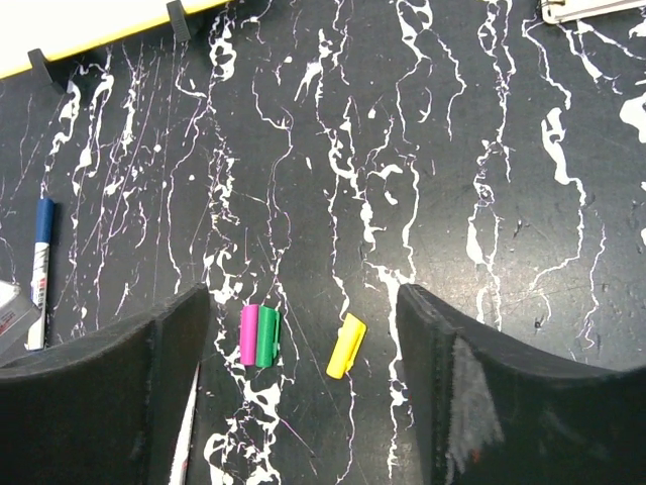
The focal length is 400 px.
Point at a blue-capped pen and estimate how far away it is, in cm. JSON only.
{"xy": [45, 204], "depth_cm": 35.6}
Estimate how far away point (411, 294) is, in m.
0.129
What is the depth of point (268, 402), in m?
0.274
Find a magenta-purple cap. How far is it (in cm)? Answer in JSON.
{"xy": [249, 312], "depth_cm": 28.1}
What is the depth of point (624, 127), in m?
0.245
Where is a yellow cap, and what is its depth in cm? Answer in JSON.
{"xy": [353, 330], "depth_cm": 25.7}
